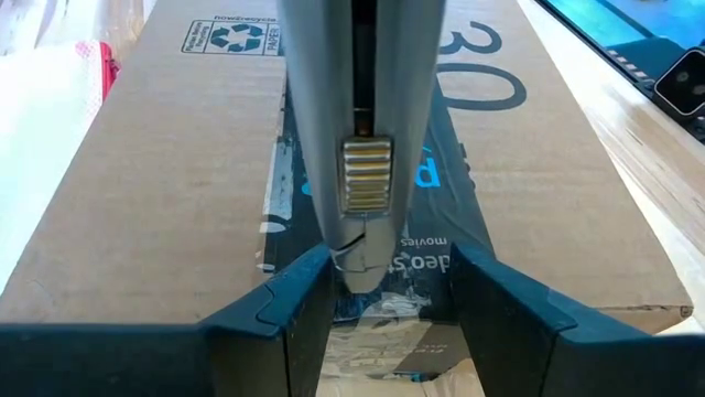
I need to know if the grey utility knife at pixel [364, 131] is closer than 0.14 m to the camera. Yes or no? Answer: yes
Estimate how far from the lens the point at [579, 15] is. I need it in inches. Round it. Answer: 14 in
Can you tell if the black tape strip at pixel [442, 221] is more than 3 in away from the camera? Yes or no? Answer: yes
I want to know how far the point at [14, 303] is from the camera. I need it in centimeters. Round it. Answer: 10 cm
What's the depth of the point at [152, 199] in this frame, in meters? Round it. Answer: 0.12 m
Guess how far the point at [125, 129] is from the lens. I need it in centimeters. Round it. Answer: 13 cm
